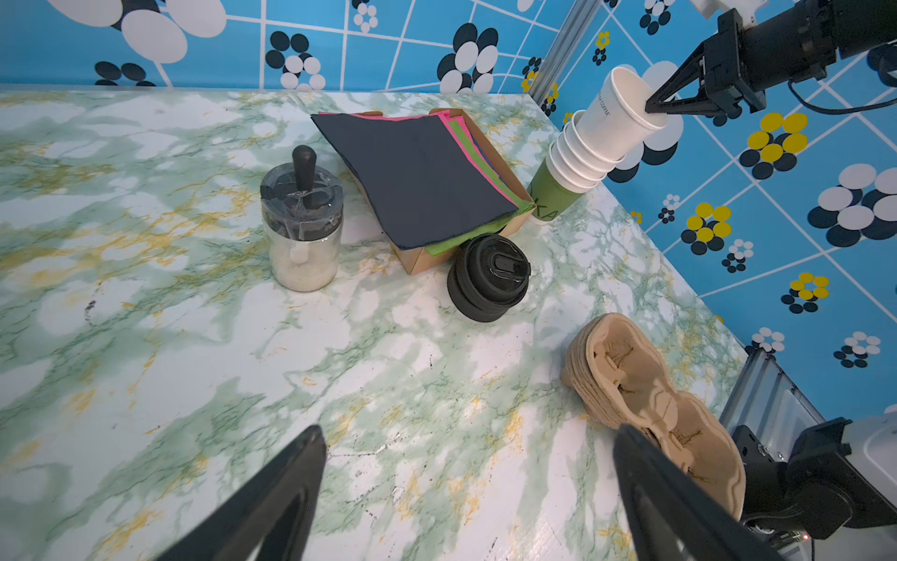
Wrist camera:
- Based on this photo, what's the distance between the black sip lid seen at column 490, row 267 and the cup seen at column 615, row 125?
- The Euclidean distance from the black sip lid seen at column 490, row 267 to the cup seen at column 615, row 125 measures 225 millimetres.
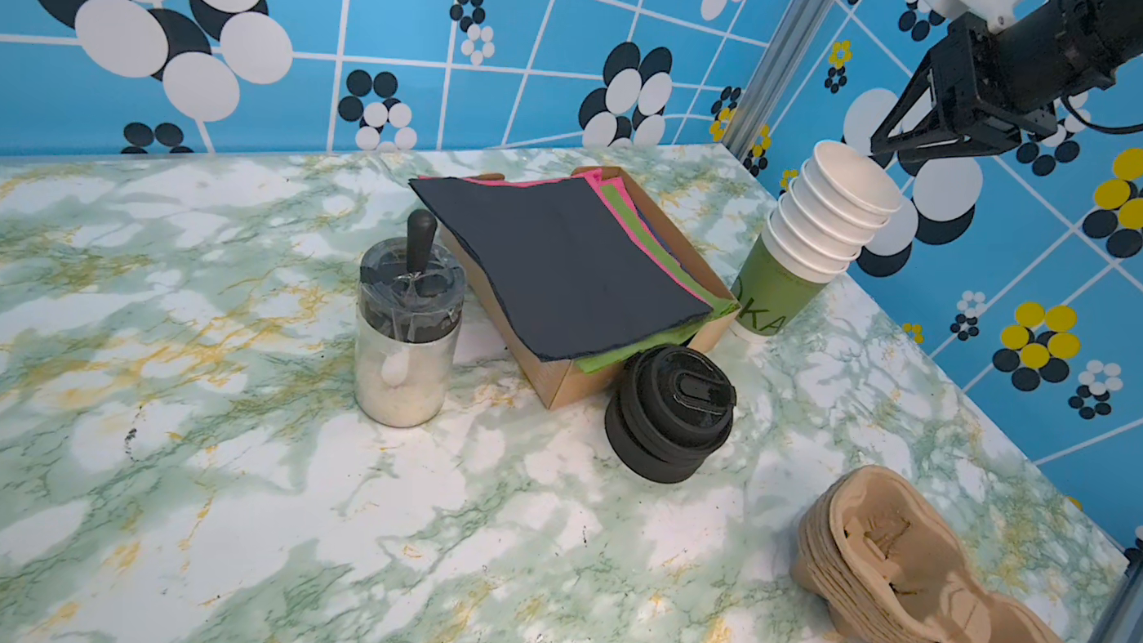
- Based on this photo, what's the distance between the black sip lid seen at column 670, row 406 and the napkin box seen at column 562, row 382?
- The Euclidean distance from the black sip lid seen at column 670, row 406 to the napkin box seen at column 562, row 382 measures 82 millimetres.
